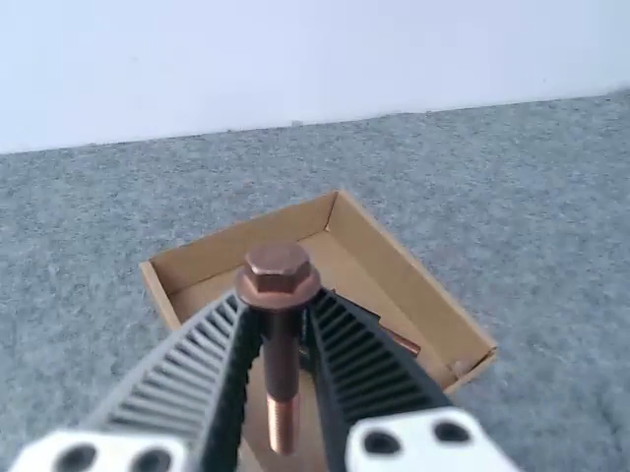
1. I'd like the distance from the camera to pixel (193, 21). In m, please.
about 0.369 m
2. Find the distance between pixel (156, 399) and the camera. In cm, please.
about 8.5 cm
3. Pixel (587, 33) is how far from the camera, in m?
about 0.531 m
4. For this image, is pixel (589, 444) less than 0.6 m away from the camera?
yes
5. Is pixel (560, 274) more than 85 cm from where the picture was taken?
no
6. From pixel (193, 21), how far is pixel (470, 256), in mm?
about 299 mm
